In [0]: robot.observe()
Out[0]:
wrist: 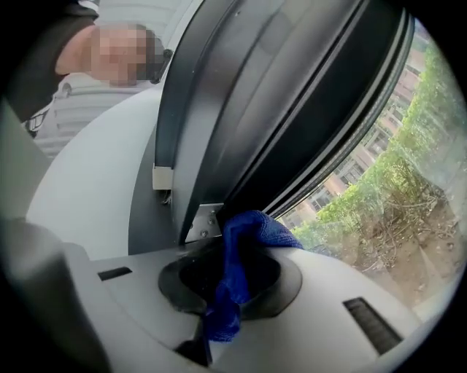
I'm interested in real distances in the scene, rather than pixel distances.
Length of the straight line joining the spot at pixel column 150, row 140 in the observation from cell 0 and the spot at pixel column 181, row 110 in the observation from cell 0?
18.0 cm
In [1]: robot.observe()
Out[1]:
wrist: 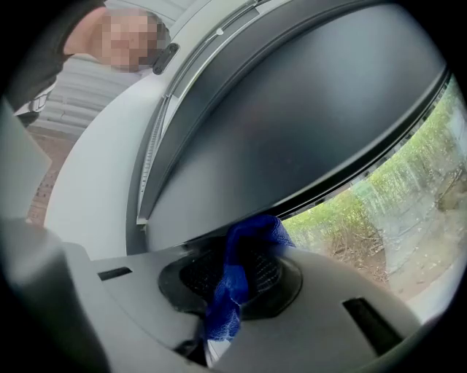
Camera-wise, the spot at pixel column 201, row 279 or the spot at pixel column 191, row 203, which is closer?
the spot at pixel column 201, row 279
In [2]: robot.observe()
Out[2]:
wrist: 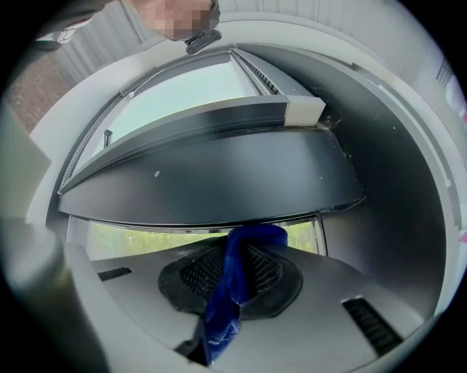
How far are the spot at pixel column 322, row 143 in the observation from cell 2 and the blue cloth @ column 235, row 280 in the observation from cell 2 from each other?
15.1 cm
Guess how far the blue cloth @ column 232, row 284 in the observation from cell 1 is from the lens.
8.2 cm
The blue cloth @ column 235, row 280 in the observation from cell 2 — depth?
8.9 cm
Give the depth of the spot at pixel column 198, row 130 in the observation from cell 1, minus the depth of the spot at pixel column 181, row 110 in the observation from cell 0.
2.0 cm
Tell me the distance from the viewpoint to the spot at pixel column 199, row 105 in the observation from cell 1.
7.3 cm
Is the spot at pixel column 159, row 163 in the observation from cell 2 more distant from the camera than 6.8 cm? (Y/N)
Y
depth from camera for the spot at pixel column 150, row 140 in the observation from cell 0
18.7 cm
